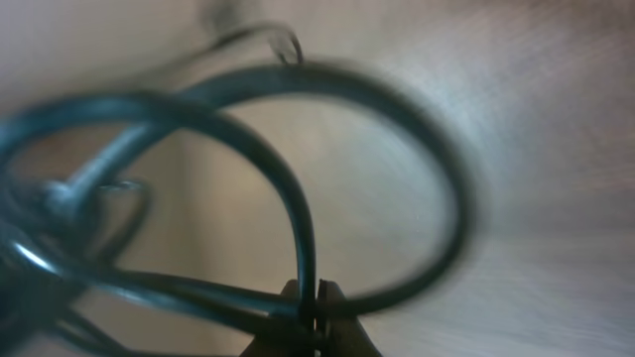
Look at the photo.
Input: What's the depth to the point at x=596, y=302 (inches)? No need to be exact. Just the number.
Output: 5
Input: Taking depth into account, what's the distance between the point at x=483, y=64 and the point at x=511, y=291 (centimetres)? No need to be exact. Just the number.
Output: 10
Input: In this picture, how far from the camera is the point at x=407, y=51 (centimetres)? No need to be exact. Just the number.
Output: 17
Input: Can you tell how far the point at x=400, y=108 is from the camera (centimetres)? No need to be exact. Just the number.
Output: 18
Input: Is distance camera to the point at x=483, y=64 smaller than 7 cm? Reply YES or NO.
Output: NO.
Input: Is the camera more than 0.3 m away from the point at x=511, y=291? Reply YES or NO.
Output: NO.
